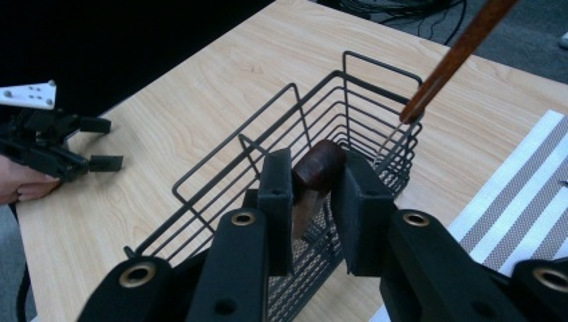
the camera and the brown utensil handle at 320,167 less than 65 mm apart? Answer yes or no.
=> no
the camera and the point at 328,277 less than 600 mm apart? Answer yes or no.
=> yes
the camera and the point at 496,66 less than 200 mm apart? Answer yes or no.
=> no
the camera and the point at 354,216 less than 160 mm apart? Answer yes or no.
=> yes
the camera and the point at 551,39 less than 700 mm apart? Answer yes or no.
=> no
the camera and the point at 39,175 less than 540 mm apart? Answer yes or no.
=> yes
